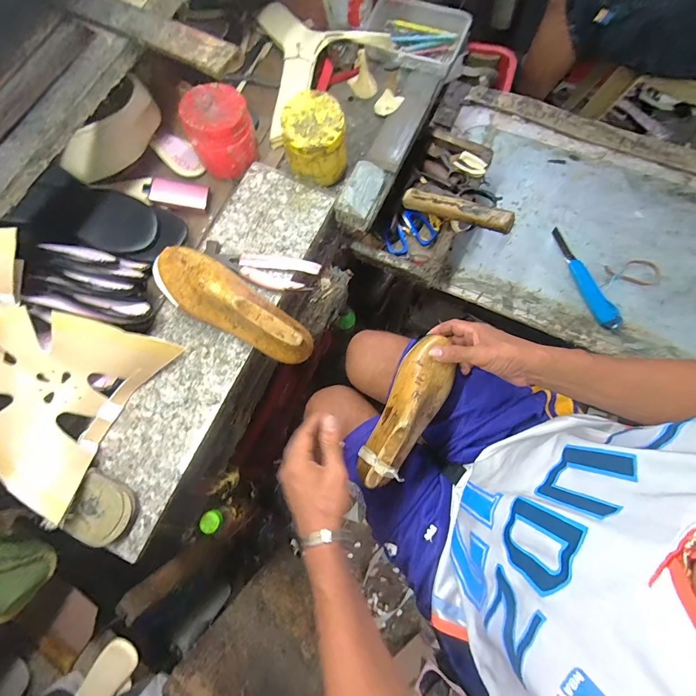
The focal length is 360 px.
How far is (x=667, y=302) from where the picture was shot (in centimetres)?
67.4

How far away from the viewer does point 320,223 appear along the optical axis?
555 mm

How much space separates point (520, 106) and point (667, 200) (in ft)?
1.186

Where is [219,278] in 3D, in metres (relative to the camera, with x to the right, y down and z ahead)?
(-0.163, -0.089, 0.460)

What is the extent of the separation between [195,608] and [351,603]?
73.7 centimetres

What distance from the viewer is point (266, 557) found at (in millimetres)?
1000

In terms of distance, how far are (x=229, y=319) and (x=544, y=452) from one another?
413 millimetres

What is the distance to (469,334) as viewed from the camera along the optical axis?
0.542 metres

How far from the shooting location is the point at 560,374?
1.524 ft

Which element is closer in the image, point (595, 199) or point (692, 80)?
point (595, 199)

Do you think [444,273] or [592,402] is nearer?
[592,402]

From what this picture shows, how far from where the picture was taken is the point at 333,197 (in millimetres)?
568

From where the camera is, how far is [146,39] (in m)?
0.424

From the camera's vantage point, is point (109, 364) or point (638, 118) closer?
point (109, 364)

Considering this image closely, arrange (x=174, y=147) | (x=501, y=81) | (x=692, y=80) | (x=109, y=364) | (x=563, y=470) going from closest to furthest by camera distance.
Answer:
(x=563, y=470) < (x=109, y=364) < (x=174, y=147) < (x=692, y=80) < (x=501, y=81)

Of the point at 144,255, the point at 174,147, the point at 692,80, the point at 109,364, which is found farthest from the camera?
the point at 692,80

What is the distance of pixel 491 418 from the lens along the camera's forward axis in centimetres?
55.2

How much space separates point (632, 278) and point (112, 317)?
0.877 m

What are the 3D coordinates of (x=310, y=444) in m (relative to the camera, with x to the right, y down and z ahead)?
(-0.047, 0.123, 0.460)

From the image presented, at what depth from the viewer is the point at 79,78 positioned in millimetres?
420

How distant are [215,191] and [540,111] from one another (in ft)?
2.342

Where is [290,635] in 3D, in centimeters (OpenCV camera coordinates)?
(-11.4, 57.5, 72.5)

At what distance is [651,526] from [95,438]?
0.591m
